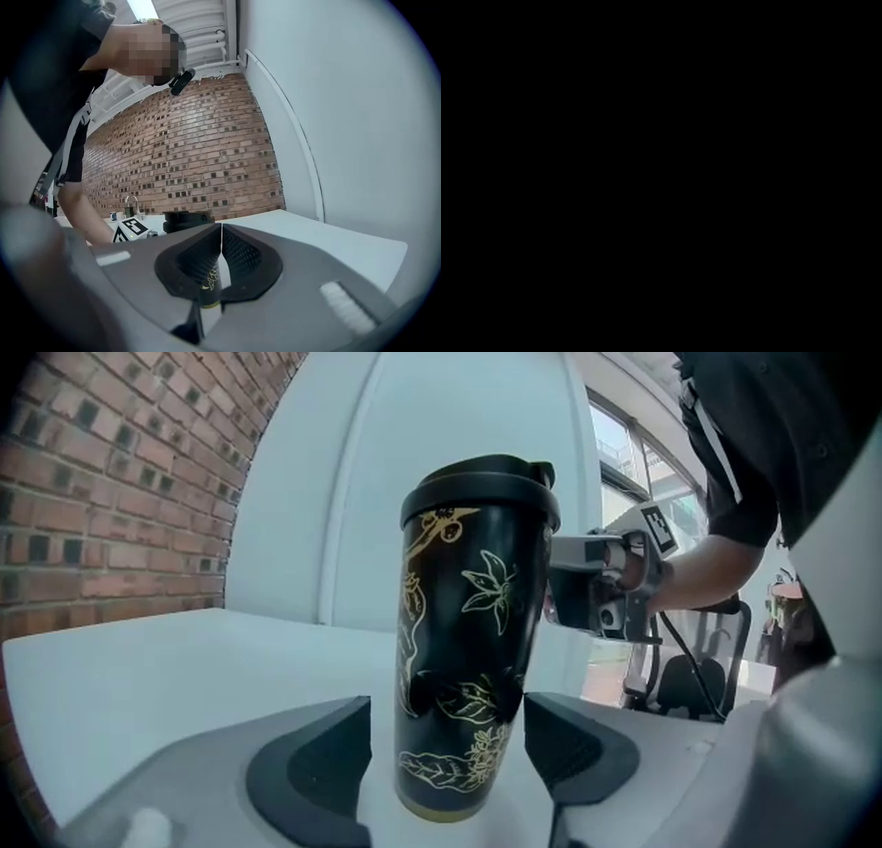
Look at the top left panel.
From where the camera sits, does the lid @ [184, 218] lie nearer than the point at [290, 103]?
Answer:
Yes
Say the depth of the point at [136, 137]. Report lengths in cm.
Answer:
Roughly 103.3 cm
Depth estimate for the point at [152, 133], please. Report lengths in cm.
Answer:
Roughly 101.7 cm
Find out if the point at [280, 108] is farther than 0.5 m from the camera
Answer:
Yes
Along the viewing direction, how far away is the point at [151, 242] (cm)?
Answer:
Roughly 5.4 cm
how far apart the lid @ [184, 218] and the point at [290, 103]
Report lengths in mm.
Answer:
Roughly 753 mm
